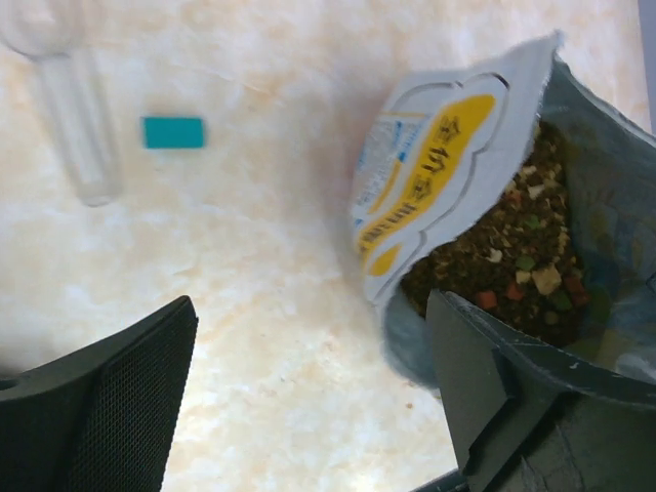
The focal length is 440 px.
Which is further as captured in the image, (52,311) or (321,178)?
(321,178)

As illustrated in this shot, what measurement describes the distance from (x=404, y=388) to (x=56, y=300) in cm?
35.3

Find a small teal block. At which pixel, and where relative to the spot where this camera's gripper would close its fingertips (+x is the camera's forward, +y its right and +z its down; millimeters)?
(173, 133), offset (224, -128, -115)

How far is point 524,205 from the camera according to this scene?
13.91 inches

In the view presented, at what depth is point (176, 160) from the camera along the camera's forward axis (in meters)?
0.39

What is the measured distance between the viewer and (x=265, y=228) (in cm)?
42.1

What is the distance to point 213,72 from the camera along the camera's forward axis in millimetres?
396

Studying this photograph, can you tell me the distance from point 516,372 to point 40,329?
38.1 centimetres

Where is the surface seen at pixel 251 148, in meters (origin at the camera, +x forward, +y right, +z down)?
(0.412, -0.072, -0.091)

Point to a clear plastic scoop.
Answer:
(79, 133)

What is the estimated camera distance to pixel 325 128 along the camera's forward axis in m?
0.44

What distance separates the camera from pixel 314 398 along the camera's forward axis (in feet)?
1.47

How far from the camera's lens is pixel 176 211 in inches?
15.34

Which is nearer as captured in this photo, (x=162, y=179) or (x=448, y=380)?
(x=448, y=380)

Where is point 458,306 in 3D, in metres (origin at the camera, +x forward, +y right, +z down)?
(0.135, 0.040, 0.018)

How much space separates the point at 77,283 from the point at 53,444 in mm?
341

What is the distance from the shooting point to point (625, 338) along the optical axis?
0.28m

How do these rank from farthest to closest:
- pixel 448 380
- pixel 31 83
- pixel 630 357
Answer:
1. pixel 31 83
2. pixel 630 357
3. pixel 448 380

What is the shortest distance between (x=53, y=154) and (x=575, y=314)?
0.43 m

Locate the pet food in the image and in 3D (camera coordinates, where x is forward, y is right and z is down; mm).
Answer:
(517,256), at (355, 150, 9)
